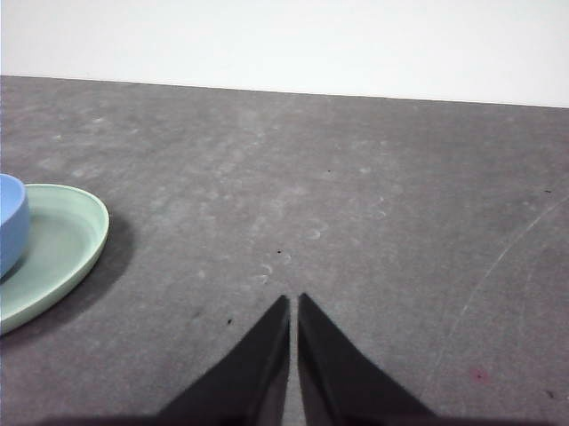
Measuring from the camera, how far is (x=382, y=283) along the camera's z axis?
12.04 inches

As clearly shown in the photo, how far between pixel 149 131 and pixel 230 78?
0.231 metres

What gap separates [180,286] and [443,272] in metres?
0.204

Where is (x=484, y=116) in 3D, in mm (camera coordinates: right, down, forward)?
(291, -144, 609)

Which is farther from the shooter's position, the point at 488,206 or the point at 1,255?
the point at 488,206

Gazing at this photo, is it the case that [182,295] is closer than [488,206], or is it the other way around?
[182,295]

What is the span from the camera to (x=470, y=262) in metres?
0.326

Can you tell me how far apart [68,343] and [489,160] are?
0.467 metres

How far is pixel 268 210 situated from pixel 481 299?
0.658ft

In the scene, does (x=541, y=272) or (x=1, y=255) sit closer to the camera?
(x=1, y=255)

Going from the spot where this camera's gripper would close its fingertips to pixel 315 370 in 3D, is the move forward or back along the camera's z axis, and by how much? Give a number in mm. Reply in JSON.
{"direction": "back", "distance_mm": 35}

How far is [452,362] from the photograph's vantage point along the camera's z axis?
246 millimetres

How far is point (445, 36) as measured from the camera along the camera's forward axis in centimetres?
62.8

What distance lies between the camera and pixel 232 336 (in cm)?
26.4

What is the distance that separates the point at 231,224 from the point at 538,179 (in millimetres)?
337

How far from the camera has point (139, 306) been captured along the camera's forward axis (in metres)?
0.287

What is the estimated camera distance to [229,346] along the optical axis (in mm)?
257

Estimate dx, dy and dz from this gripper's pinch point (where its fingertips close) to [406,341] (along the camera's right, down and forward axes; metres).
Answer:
(0.074, 0.054, 0.137)

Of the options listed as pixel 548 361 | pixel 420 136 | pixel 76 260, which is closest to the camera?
pixel 548 361

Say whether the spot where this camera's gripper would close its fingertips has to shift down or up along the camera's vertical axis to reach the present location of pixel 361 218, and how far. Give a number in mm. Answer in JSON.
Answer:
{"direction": "up", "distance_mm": 23}

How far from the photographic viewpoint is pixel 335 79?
0.701 meters

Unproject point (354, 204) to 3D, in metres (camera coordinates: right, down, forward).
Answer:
(0.063, -0.007, 0.403)

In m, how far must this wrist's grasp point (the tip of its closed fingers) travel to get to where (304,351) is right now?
0.021

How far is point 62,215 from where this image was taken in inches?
14.74

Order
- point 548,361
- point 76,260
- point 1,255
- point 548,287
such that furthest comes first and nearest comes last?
point 76,260 > point 548,287 > point 1,255 > point 548,361

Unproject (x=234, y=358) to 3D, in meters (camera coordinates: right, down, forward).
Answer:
(-0.012, 0.031, 0.085)

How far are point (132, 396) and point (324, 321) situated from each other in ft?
0.586
